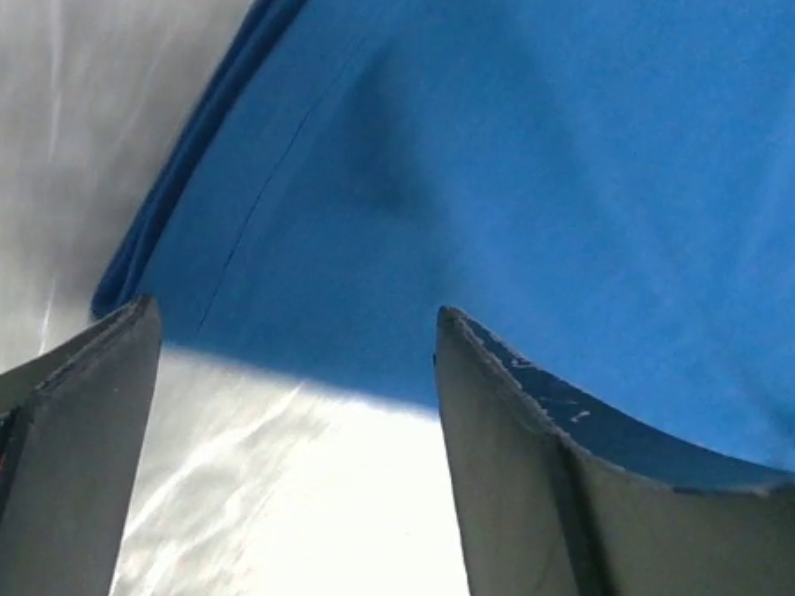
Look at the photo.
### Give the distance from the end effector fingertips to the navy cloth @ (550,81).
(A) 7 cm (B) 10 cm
B

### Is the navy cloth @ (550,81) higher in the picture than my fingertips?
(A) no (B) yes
B

